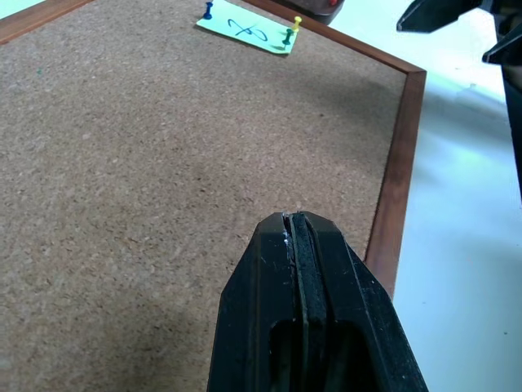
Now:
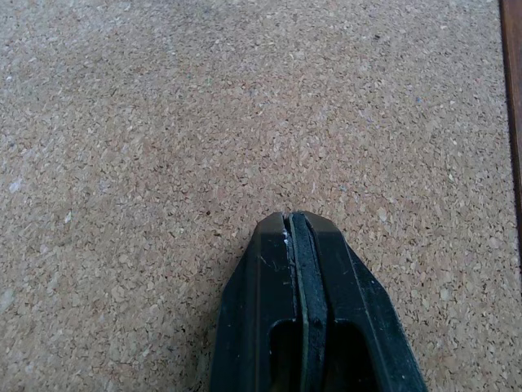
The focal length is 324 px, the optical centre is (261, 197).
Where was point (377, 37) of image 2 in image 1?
[322, 116]
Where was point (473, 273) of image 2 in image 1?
hidden
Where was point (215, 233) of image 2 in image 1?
[201, 191]
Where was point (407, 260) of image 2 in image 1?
hidden
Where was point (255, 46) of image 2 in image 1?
[249, 101]
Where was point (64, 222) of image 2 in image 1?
[111, 162]
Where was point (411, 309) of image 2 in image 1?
hidden
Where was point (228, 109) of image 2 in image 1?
[224, 130]
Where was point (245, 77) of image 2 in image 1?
[238, 116]
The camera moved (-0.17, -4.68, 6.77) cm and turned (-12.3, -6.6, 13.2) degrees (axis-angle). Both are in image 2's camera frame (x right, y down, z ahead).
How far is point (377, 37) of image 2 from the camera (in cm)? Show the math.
Match in image 1: (322, 116)
Lens distortion: small
With the camera's turn undone = (322, 116) rotated by (12.3, 6.6, -13.2) degrees = (337, 15)
Parallax in x = 337 − 377 = -40 px
Pixels from centre = 337 − 261 = 76 px
Depth = (focal length × move right − pixels from centre × move ahead) / parallax = (324 × (-0.17) − 76 × 6.77) / (-40) = (-55.08 − 514.52) / (-40) = -569.6 / (-40) = 14.2 cm
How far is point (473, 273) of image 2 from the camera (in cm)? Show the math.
Match in image 1: hidden, so can't triangulate
Estimated depth ≈ 10.0 cm
